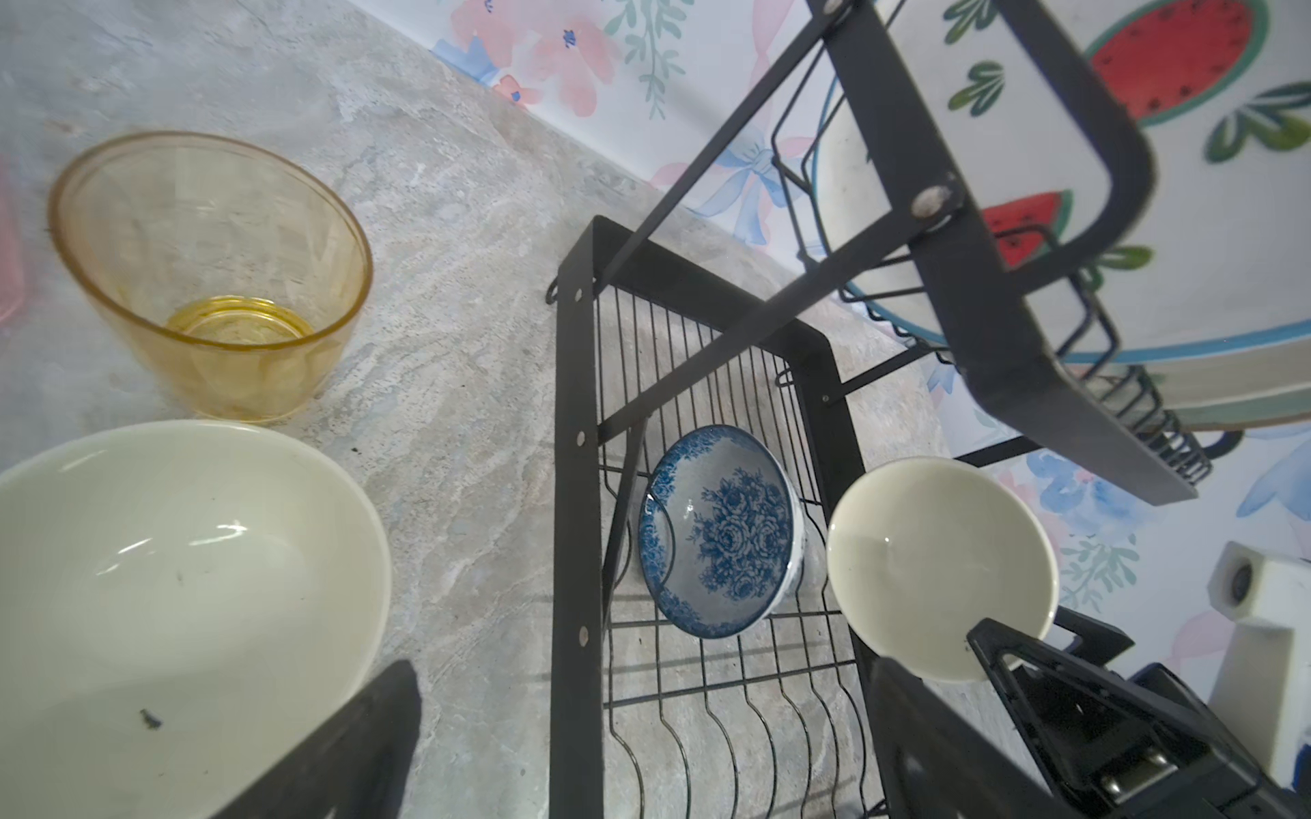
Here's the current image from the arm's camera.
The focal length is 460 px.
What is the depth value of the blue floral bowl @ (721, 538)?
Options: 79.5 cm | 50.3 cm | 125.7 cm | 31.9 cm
31.9 cm
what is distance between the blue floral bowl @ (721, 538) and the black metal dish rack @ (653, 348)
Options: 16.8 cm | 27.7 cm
16.8 cm
